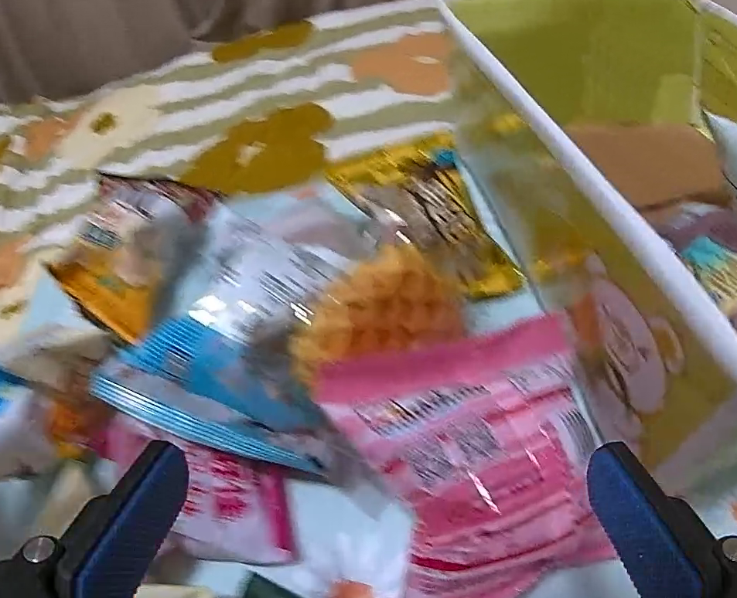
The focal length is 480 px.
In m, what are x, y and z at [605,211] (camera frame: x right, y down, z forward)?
(0.079, -0.030, 0.142)

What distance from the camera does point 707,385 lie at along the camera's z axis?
0.11m

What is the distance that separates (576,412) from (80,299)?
1.032ft

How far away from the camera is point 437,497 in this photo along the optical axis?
0.481ft

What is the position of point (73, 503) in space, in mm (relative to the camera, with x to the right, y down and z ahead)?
(-158, 107, 199)

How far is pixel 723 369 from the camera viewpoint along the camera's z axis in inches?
3.96

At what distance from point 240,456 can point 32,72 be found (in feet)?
5.46

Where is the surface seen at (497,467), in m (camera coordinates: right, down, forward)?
(0.043, 0.056, 0.146)

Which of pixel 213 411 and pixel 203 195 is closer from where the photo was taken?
pixel 213 411

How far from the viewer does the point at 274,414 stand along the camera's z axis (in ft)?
0.64

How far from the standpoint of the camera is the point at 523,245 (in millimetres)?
255

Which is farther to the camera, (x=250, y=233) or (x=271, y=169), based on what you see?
(x=271, y=169)

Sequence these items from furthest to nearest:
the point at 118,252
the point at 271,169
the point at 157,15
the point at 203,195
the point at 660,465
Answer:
1. the point at 157,15
2. the point at 271,169
3. the point at 203,195
4. the point at 118,252
5. the point at 660,465

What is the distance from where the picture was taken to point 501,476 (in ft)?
0.47

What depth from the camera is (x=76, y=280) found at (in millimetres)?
294

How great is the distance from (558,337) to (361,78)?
0.81m

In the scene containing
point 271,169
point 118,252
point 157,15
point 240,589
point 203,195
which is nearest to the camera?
point 240,589

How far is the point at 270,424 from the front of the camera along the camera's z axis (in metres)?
0.20

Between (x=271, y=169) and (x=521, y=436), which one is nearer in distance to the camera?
(x=521, y=436)

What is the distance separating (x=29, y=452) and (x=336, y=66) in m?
0.92

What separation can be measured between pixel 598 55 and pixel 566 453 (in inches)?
12.85

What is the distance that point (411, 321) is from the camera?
202mm

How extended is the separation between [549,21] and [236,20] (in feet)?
3.90
